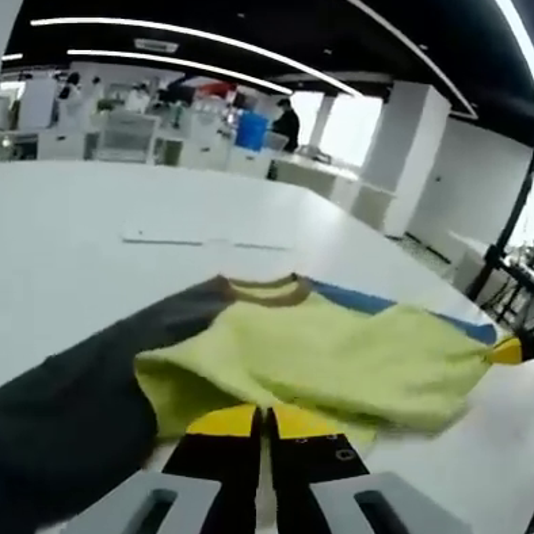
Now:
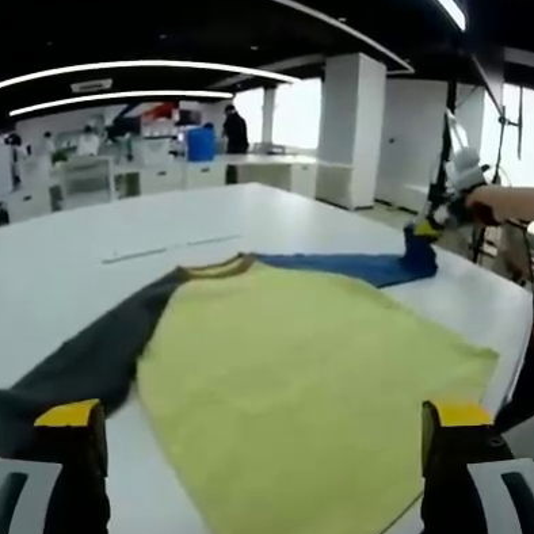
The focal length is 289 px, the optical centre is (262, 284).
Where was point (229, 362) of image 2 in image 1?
hidden
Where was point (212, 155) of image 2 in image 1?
[259, 145]
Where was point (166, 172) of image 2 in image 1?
[209, 150]
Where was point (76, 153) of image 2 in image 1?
[123, 107]
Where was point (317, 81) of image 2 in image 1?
[379, 101]
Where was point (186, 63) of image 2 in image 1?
[255, 48]
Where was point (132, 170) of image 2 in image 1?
[175, 138]
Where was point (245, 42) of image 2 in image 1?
[321, 44]
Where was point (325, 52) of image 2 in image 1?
[396, 75]
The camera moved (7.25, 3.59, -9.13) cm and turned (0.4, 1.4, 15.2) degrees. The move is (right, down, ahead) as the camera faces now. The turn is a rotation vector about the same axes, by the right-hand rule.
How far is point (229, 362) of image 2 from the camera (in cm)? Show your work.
Match in image 1: hidden, so can't triangulate
Depth ≈ 28.1 cm
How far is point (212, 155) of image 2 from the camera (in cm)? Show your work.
Match in image 1: (259, 145)
Lens distortion: too large to triangulate
Depth ≈ 260.9 cm
